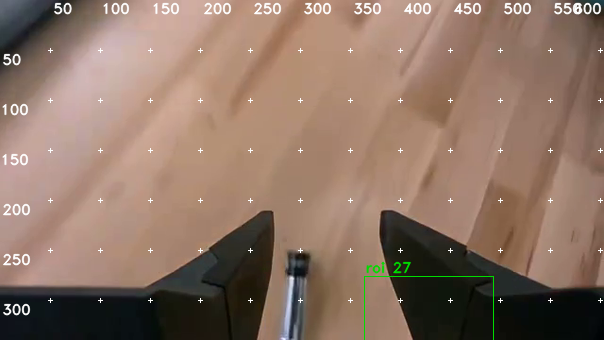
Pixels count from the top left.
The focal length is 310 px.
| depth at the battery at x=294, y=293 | 0.178 m. |
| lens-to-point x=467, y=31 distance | 0.258 m. |
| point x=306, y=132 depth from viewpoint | 0.213 m. |
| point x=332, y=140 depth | 0.213 m. |
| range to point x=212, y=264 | 0.066 m. |
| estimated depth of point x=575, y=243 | 0.209 m. |
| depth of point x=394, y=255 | 0.094 m. |
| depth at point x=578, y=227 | 0.213 m. |
